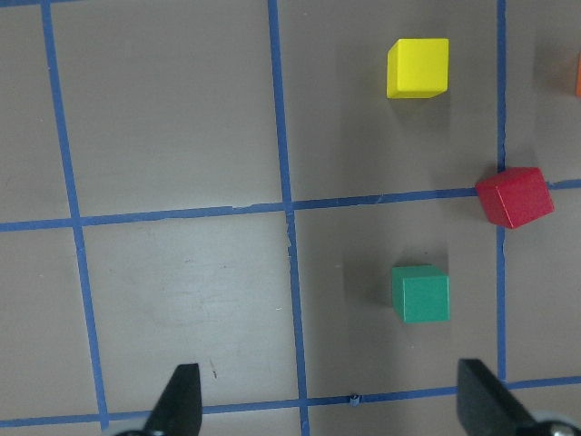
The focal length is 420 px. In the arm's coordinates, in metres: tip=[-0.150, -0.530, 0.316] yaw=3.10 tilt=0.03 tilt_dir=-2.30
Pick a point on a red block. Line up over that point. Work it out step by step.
Red block: at (515, 197)
Where the gripper would land: (300, 245)
Offset right in the picture ≈ 0.218 m
Offset up in the picture ≈ 0.053 m
Picture right, in the arm's axes = (cos(yaw), sin(yaw)) = (cos(3.10), sin(3.10)) = (-0.999, 0.042)
Picture up, in the arm's axes = (-sin(yaw), cos(yaw)) = (-0.042, -0.999)
Move = offset right · picture right + offset up · picture up = 0.218 · (-0.999, 0.042) + 0.053 · (-0.042, -0.999) = (-0.220, -0.044) m
New position = tip + move = (-0.150, -0.530) + (-0.220, -0.044) = (-0.370, -0.574) m
Length of the move = √((-0.220)² + (-0.044)²) = 0.224 m
Lined up already (within 0.02 m)? 0.224 ≥ 0.02, so no
